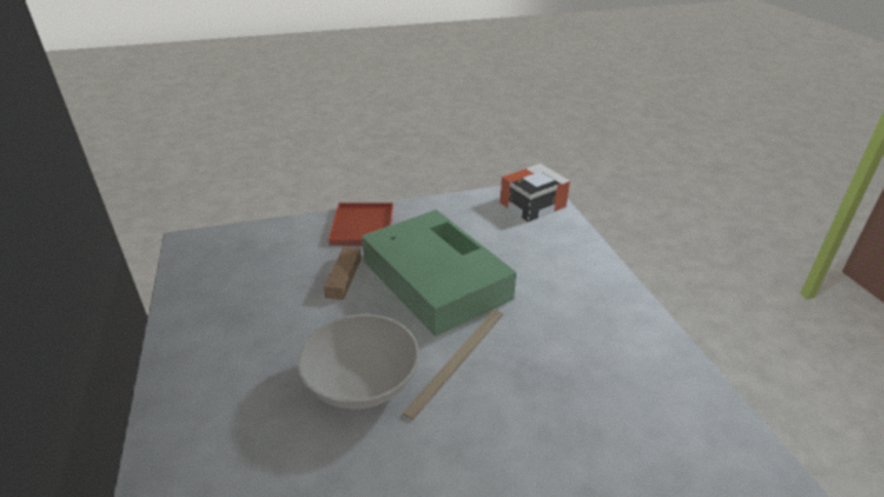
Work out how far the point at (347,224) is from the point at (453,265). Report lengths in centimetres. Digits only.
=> 27.3
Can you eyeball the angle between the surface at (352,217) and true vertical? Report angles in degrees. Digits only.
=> 90
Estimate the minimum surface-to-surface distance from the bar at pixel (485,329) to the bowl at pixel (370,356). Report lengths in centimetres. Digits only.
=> 2.1
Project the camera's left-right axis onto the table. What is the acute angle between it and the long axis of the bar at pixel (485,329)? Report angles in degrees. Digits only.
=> 57
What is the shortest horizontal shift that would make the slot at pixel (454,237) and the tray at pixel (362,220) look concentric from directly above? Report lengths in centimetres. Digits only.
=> 19.9
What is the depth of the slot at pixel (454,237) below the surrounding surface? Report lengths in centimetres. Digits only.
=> 4.4
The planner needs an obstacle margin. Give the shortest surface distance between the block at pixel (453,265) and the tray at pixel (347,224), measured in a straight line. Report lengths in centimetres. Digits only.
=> 1.8
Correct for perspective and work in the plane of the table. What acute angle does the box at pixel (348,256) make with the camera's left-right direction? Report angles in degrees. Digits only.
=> 82
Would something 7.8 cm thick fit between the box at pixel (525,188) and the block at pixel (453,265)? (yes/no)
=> yes
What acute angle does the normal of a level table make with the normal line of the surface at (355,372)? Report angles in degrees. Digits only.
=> 0
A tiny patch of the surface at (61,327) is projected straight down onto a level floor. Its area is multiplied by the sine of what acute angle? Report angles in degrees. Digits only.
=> 0
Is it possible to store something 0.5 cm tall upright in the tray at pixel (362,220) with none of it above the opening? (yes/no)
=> yes
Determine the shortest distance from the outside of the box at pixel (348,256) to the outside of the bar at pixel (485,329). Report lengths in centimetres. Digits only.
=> 20.3
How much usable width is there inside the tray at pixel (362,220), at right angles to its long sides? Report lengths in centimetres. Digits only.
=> 9.9
